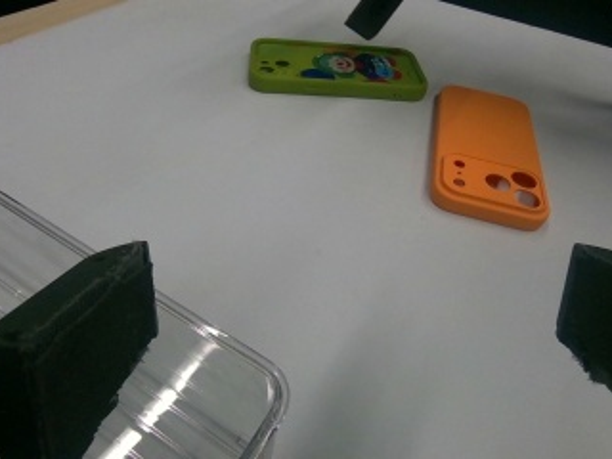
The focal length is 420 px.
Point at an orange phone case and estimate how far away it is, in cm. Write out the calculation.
Pixel: (488, 155)
Opposite edges: (430, 153), (540, 163)
Size in pixels = sqrt((540 - 430)^2 + (163 - 153)^2) = 110 px
True size ≈ 7.8 cm
Depth = focal length * true size / size in pixels = 420 * 7.8 / 110 = 29.8 cm
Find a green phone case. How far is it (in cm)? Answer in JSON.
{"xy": [337, 69], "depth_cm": 34.9}
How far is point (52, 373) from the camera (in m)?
0.06
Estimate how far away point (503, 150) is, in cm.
29.3
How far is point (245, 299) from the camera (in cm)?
20.3
